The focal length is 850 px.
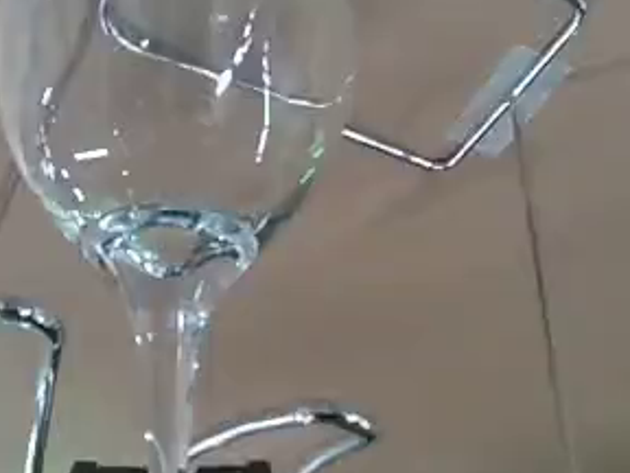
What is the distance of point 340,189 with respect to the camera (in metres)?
0.473

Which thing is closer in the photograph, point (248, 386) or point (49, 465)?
point (248, 386)

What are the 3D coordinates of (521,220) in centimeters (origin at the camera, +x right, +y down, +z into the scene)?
(11.3, -0.9, 48.5)

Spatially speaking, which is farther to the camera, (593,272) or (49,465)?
(49,465)

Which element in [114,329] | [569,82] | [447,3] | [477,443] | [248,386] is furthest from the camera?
[477,443]

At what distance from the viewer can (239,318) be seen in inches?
22.39

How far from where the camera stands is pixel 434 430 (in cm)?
66.1

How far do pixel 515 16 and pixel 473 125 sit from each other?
0.212 ft

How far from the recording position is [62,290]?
0.557m

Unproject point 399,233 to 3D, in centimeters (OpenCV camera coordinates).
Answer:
(4.7, -0.2, 49.7)

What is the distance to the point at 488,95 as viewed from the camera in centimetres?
42.0

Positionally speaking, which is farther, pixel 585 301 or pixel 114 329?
pixel 114 329

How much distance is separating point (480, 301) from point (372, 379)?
0.114 meters

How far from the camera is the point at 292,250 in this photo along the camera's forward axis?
1.683ft

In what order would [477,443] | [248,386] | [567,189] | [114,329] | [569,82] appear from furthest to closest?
[477,443] → [248,386] → [114,329] → [567,189] → [569,82]

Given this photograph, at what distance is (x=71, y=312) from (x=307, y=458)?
0.253m

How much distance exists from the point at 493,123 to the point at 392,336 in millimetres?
188

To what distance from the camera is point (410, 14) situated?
388 mm

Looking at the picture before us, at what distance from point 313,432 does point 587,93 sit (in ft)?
1.204

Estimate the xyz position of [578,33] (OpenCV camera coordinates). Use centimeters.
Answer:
(11.7, -9.1, 39.2)

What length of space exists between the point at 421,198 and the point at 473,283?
8.2 centimetres

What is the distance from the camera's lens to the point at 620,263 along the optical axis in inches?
19.98

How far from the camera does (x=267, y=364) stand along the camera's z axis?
23.94 inches
